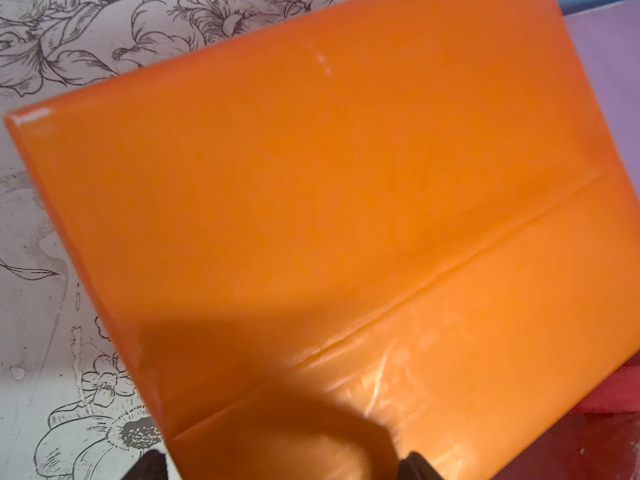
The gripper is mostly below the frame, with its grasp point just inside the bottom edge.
Input: Quick sanity check: is the orange box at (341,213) closer than 5 cm to the end effector tips? Write 1 for yes and 0 for no.
Output: 0
